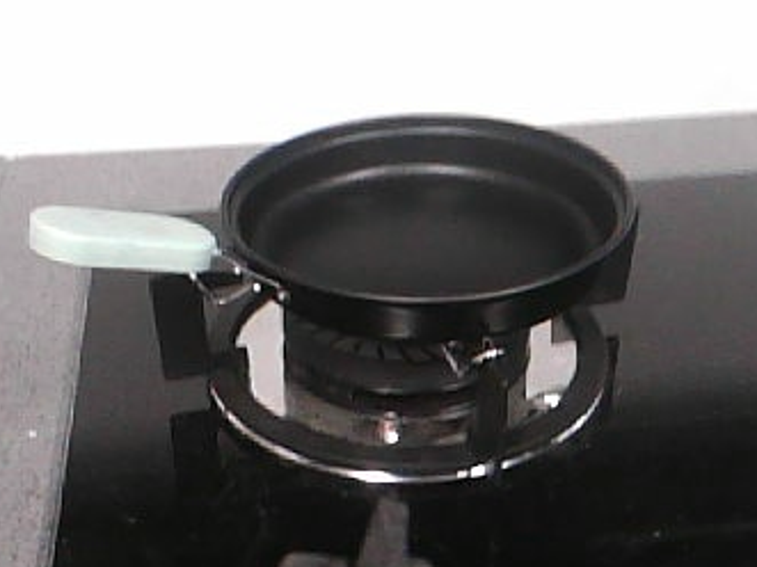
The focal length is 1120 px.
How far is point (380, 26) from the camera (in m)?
0.702
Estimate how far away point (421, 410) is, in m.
0.455
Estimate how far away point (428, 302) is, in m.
0.388
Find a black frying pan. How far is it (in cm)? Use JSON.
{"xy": [408, 227], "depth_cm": 50.8}
